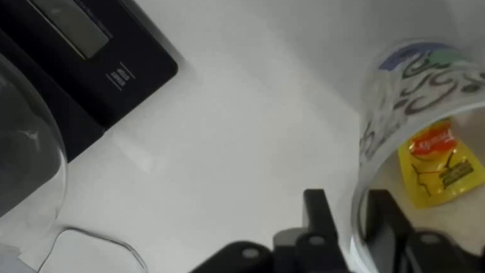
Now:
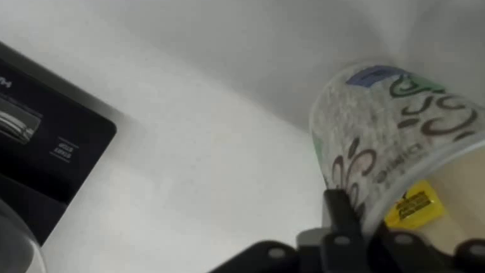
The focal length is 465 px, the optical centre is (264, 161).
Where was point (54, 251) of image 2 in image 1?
[72, 174]
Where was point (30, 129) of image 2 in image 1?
[95, 46]
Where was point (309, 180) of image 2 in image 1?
[334, 171]
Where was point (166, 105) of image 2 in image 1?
[226, 61]
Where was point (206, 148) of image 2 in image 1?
[250, 113]
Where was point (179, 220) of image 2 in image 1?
[200, 178]
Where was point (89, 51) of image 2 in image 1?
out of view
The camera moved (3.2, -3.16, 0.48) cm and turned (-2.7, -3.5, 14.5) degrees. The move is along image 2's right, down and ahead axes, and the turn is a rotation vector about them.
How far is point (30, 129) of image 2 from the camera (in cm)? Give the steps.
In image 1: (95, 46)
Lens distortion: small
Corrected for the turn = (95, 46) rotated by (2.7, 3.5, -14.5) degrees = (99, 68)
Disparity in x = 99 - 30 = 69 px
Pixels from centre = 99 - 264 = -165 px
Depth = (focal length * move right - pixels from centre * move ahead) / disparity = (465 * 3.2 - (-165) * 0.48) / 69 = (1488 - (-79.2)) / 69 = 1567.2 / 69 = 22.7 cm
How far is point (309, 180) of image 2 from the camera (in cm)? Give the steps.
In image 1: (334, 171)
Lens distortion: small
Corrected for the turn = (334, 171) rotated by (2.7, 3.5, -14.5) degrees = (361, 128)
Disparity in x = 361 - 309 = 52 px
Pixels from centre = 361 - 264 = 97 px
Depth = (focal length * move right - pixels from centre * move ahead) / disparity = (465 * 3.2 - 97 * 0.48) / 52 = (1488 - 46.56) / 52 = 1441.44 / 52 = 27.7 cm
